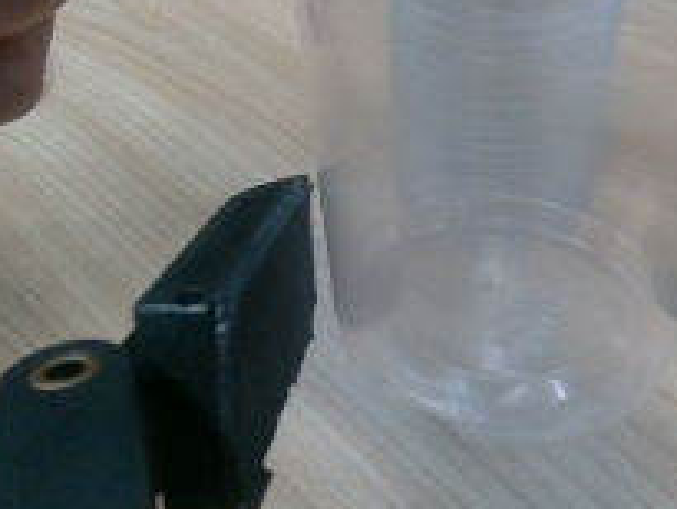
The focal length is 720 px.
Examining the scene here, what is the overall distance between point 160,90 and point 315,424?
7.08 inches

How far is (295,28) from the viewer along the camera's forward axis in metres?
0.35

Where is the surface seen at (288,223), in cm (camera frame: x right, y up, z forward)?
(-0.6, 0.4, 9.1)

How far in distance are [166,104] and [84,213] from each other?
0.07 metres

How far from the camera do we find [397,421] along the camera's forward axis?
0.684 ft

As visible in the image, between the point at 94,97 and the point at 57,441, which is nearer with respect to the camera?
the point at 57,441

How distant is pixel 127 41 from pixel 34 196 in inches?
4.14

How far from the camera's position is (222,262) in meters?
0.08

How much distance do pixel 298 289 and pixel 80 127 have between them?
24.4cm

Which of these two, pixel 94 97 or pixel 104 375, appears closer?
pixel 104 375

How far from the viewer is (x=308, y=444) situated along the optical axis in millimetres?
208

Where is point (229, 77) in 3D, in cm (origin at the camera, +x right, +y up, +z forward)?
(-4.8, 7.9, 32.7)

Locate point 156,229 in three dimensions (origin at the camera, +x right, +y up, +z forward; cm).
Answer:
(-6.3, 0.9, 26.9)

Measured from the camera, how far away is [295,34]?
1.137 ft

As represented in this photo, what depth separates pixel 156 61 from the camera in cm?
34.1

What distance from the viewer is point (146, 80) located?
33.1 centimetres

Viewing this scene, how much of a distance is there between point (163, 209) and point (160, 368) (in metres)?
0.21

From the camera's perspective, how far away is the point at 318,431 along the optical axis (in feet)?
0.69

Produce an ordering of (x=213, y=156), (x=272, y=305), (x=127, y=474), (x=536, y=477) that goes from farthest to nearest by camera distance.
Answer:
(x=213, y=156), (x=536, y=477), (x=272, y=305), (x=127, y=474)

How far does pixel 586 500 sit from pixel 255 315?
14.2cm

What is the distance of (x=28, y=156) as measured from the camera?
30.3cm

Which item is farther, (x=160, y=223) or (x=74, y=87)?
(x=74, y=87)

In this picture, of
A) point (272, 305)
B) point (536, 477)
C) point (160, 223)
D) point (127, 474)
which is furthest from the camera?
point (160, 223)
